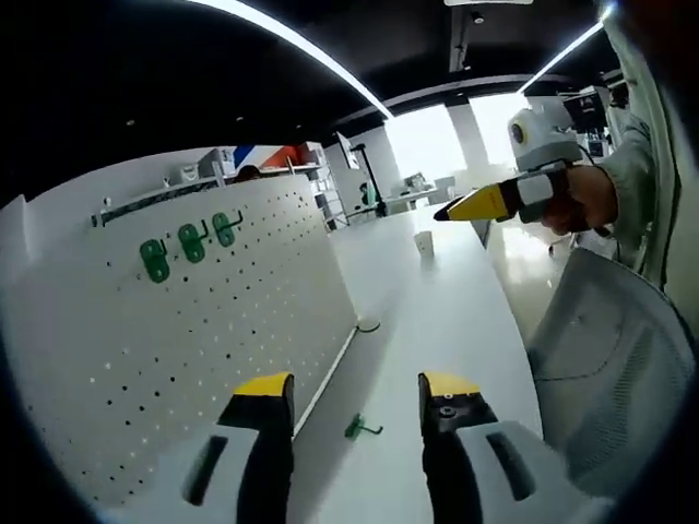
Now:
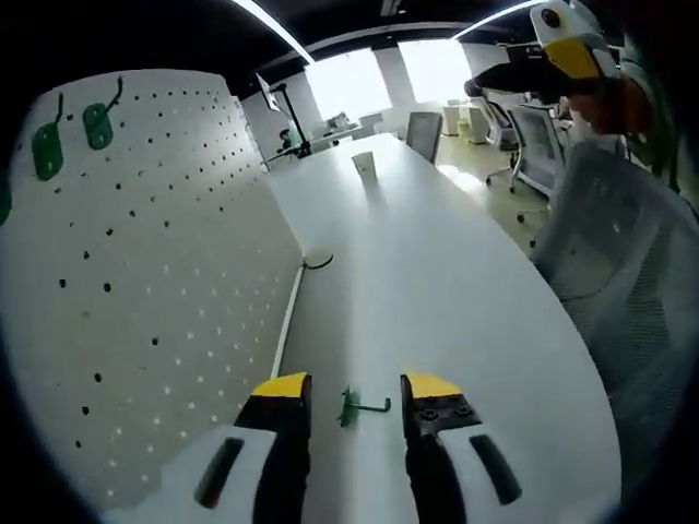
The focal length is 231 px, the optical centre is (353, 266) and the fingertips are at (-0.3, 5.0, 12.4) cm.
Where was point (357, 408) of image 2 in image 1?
[361, 428]
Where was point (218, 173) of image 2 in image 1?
[297, 245]
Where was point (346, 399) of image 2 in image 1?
[354, 420]
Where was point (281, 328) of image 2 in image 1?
[326, 373]
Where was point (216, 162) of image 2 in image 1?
[296, 238]
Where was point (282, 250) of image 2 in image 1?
[341, 315]
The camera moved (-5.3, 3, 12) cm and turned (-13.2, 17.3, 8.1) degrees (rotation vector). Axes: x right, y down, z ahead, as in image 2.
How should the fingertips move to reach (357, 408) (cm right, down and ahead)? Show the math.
Match in image 1: (361, 428)
Lens distortion: too large to triangulate
Estimated depth ≈ 18.8 cm
Right of the camera ≈ 0.4 cm
Down from the camera ≈ 13.4 cm
Offset = (right, down, depth) - fingertips = (0.4, 13.4, 18.8) - (-0.3, 5.0, 12.4) = (0.7, 8.4, 6.4) cm
Is that point where the fingertips would close? no
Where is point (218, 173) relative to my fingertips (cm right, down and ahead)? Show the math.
Match in image 1: (297, 245)
Lens distortion: too large to triangulate
Estimated depth ≈ 21.7 cm
Right of the camera ≈ -15.5 cm
Down from the camera ≈ -10.7 cm
Offset = (right, down, depth) - fingertips = (-15.5, -10.7, 21.7) - (-0.3, 5.0, 12.4) = (-15.2, -15.7, 9.3) cm
Is that point where the fingertips would close? no
